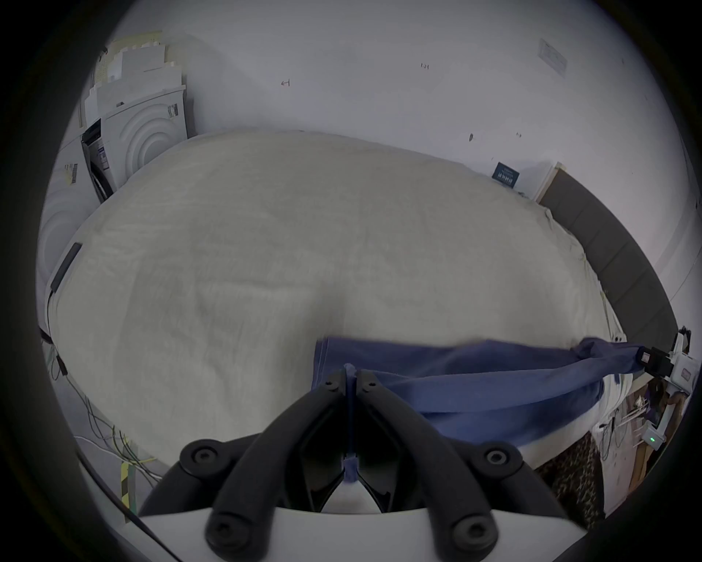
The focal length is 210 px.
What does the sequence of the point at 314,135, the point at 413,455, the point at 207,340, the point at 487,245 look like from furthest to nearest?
the point at 314,135, the point at 487,245, the point at 207,340, the point at 413,455

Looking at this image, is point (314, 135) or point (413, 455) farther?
point (314, 135)

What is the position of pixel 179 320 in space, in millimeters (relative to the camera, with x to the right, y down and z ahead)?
(-220, 50, 202)

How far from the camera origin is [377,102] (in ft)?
2.475

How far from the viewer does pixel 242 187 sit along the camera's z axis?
1.296 feet

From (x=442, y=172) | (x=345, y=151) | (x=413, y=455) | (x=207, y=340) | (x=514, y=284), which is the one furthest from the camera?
(x=442, y=172)

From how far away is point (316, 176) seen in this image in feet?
1.508

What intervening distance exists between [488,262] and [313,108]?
3.450ft

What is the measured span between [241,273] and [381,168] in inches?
20.45

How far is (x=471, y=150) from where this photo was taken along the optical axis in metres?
0.854

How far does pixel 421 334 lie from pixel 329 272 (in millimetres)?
150

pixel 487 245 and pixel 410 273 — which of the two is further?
pixel 487 245

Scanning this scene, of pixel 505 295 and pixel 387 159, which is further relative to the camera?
pixel 387 159

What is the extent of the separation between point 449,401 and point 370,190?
1.450 feet

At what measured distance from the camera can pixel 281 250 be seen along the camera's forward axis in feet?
0.979

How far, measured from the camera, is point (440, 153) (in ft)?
2.968

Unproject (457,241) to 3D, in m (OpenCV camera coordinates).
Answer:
(0.219, -0.083, 0.390)

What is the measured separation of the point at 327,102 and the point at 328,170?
65.4 centimetres

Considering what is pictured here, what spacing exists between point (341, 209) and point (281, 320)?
249 mm

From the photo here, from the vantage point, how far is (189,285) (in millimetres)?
234

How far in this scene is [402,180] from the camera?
0.528m

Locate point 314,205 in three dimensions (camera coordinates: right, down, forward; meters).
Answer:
(-0.072, -0.149, 0.381)

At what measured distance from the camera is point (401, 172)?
57.9cm
